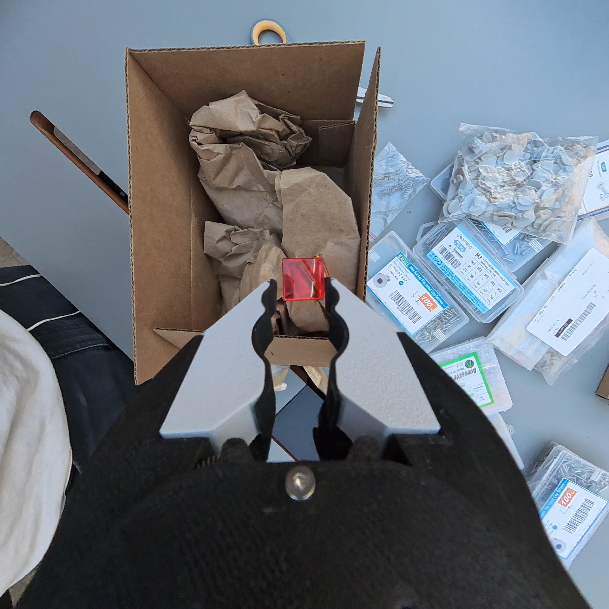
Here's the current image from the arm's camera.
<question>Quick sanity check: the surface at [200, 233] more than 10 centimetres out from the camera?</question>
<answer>Yep</answer>
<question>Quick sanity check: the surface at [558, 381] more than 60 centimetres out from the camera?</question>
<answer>Nope</answer>
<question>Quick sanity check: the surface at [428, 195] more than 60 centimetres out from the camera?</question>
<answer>Nope</answer>
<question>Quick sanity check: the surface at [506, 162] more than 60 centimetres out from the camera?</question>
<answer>Nope</answer>
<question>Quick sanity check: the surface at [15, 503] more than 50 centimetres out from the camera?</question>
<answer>Nope</answer>
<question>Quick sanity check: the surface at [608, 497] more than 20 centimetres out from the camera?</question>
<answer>Yep</answer>
